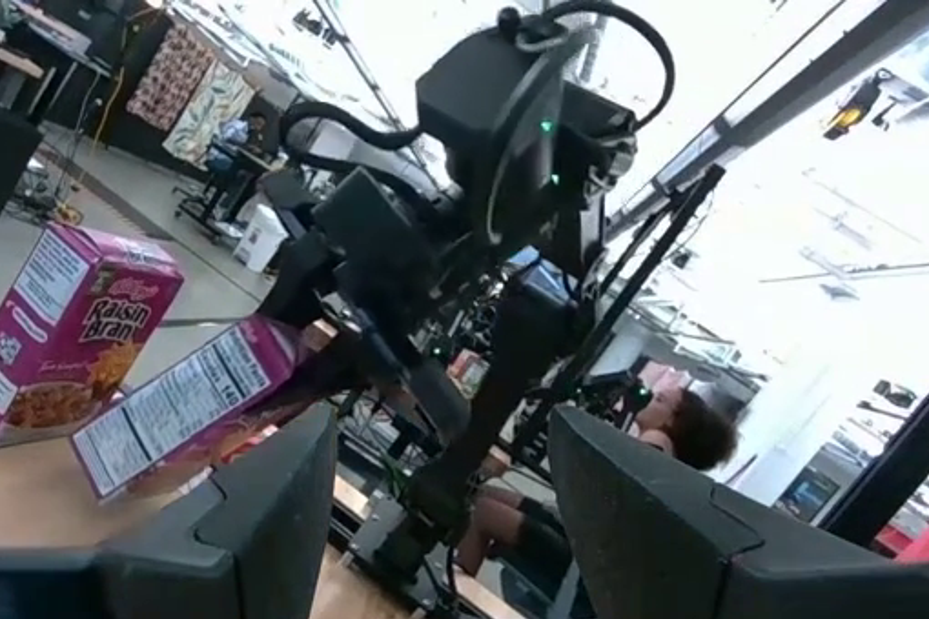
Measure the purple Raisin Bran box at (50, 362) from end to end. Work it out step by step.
True span: about 13.0 cm
Edges: (2, 444), (124, 240)
Span in pixels = sqrt((124 - 2)^2 + (444 - 240)^2) = 238 px
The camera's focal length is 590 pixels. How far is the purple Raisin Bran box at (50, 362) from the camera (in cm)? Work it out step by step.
Depth = focal length * true span / span in pixels = 590 * 13.0 / 238 = 32.2 cm
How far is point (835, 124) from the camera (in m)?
3.127
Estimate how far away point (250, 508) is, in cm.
6.6
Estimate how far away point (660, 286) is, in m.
4.750
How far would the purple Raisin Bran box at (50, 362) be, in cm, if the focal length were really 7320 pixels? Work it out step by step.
Depth = focal length * true span / span in pixels = 7320 * 13.0 / 238 = 399.8 cm
